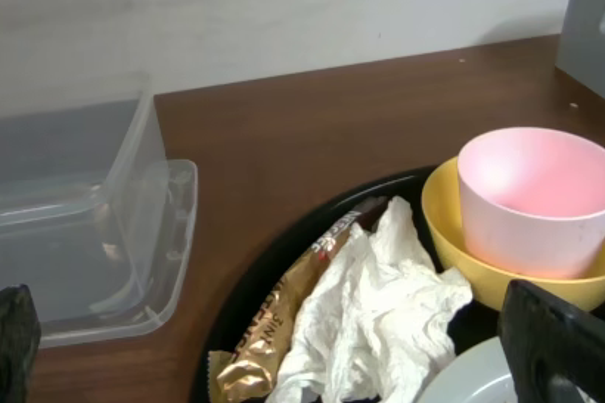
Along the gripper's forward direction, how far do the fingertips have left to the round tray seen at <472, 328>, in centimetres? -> 12.5 cm
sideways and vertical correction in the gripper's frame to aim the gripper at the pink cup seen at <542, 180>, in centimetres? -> 15.0 cm to the right, then 6.5 cm down
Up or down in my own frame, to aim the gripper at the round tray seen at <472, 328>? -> Down
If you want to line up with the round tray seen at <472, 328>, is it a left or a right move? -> Right
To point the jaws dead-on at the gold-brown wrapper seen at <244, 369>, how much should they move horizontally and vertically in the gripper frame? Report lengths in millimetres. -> 15 mm to the left, then 133 mm down
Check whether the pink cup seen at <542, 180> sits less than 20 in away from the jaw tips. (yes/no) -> Yes
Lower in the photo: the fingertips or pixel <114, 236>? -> The fingertips
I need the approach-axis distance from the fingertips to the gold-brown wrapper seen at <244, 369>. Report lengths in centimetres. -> 9.1 cm
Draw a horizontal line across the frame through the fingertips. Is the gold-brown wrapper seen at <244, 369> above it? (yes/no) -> No
